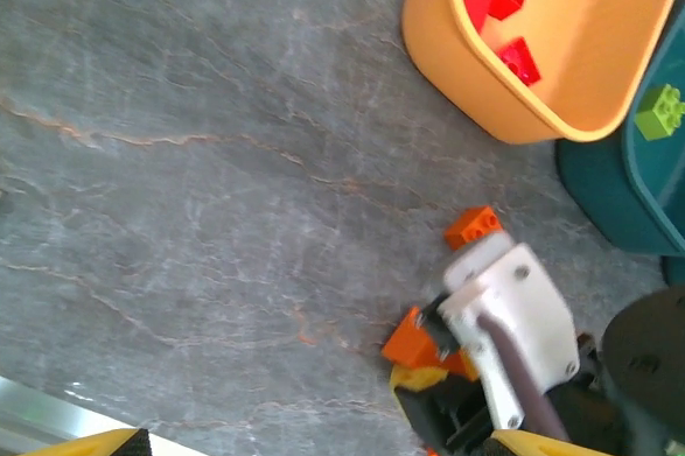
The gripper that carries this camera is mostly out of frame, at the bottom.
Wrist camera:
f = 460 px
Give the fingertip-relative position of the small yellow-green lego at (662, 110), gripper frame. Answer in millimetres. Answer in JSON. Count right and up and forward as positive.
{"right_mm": 287, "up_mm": 35, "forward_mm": 340}

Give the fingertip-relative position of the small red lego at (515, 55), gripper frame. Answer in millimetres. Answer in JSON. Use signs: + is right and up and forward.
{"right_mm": 133, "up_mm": 75, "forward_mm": 277}

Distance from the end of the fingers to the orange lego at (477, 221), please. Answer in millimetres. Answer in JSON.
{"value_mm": 258}

